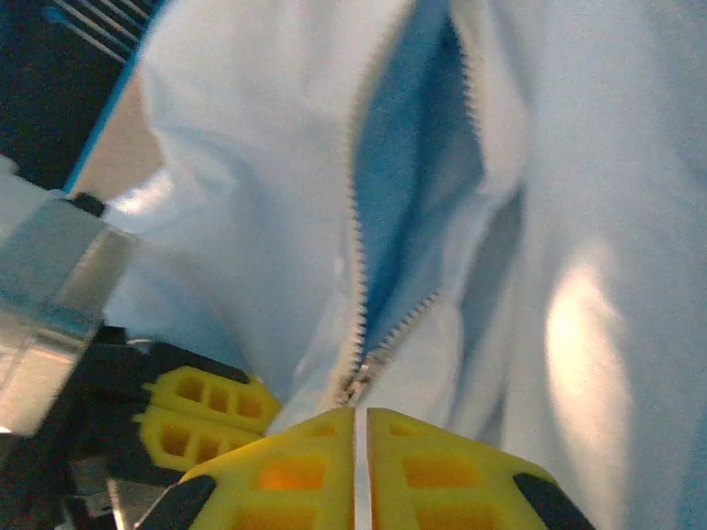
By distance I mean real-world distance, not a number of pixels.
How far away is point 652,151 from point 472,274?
7.1 cm

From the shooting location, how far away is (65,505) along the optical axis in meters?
0.13

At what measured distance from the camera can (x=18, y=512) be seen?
0.11 m

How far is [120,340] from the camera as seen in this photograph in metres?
0.19

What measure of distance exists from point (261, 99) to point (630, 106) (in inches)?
7.30

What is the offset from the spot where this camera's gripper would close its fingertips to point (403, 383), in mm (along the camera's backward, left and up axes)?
(-70, -17, -8)

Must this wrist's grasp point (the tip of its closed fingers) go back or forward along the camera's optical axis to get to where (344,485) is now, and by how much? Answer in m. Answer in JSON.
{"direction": "back", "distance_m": 0.032}

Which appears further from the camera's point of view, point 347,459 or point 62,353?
point 62,353

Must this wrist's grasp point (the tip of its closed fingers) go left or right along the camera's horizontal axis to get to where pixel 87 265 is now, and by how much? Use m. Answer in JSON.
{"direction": "left", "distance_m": 0.064}

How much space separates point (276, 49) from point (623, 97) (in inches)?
6.91

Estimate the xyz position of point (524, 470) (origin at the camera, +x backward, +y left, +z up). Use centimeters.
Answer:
(-6.4, -2.5, -3.0)

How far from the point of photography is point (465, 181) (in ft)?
0.60

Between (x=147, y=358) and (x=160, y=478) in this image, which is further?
(x=147, y=358)

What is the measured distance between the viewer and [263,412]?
6.63 inches

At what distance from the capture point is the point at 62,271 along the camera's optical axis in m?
0.10

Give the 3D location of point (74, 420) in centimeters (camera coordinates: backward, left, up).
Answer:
(-13.3, 8.7, -4.7)

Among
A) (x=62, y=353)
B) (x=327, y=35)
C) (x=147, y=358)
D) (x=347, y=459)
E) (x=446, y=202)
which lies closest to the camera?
(x=347, y=459)

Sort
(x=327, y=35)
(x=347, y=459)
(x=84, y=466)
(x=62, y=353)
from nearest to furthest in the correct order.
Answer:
(x=347, y=459) → (x=62, y=353) → (x=84, y=466) → (x=327, y=35)

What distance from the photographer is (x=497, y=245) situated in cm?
16.7

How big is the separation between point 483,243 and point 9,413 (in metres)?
0.16

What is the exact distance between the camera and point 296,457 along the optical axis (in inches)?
2.78

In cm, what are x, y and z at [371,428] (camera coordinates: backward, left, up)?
(-7.9, -0.3, -2.9)

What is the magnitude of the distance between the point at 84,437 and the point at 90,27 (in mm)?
654

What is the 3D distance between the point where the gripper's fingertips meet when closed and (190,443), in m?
0.08

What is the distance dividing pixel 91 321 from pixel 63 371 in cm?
1.2

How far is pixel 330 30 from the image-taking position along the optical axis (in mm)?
213

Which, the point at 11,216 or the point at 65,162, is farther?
the point at 65,162
